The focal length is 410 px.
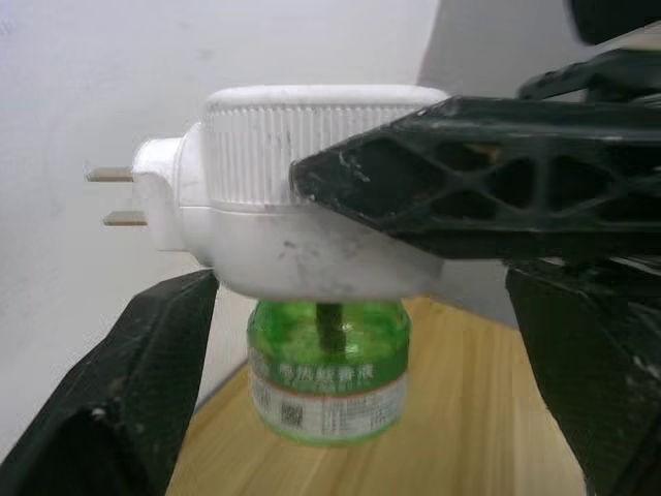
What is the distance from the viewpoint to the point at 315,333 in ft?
0.289

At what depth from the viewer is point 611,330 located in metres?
0.061

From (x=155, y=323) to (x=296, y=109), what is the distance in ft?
0.139

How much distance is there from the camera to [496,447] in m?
0.329

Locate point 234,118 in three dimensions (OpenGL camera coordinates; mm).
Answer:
(-16, 22, -69)

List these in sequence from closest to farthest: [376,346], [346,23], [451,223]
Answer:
1. [451,223]
2. [376,346]
3. [346,23]

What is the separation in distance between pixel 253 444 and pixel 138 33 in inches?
10.36

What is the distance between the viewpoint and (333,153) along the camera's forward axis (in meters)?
0.062

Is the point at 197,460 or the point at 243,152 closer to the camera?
the point at 243,152

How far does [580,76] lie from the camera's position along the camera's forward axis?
4.38 inches

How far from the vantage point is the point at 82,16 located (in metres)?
0.155

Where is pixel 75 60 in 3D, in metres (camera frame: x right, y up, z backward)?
(-0.100, 0.073, -0.158)

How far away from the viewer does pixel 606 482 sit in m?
0.062

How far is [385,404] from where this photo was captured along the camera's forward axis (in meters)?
0.097

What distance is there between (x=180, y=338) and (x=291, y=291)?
0.85 inches

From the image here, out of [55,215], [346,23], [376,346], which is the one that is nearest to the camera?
[376,346]

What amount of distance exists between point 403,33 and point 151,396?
1.683 ft

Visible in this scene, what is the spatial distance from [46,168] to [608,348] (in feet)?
0.626

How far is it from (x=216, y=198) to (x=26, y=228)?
0.132 metres

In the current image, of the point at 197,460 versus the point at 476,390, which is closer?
the point at 197,460

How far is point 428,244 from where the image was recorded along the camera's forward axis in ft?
0.212

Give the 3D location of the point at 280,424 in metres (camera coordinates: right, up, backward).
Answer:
(-0.012, -0.043, -0.099)

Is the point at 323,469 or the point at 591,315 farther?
the point at 323,469
